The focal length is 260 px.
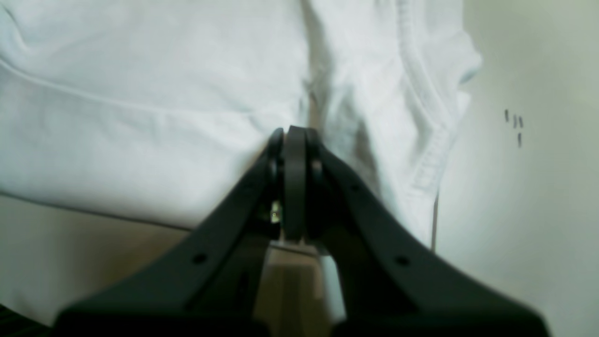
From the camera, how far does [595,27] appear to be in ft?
0.477

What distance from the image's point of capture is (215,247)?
0.201ft

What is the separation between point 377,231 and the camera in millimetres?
66

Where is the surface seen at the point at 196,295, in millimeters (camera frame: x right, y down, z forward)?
(-20, 24, 49)

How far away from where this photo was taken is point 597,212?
13.7cm

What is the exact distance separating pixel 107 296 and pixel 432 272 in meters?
0.065

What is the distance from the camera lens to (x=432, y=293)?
49 millimetres

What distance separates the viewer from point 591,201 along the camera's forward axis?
0.137 metres

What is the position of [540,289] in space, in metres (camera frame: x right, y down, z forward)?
(0.127, 0.064, 0.134)

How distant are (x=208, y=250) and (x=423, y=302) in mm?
47

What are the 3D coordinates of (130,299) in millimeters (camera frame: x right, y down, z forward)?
(-31, 24, 47)

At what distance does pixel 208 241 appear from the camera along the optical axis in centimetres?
6.3

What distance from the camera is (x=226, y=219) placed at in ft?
0.232

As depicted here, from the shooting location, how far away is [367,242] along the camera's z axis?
2.46 inches
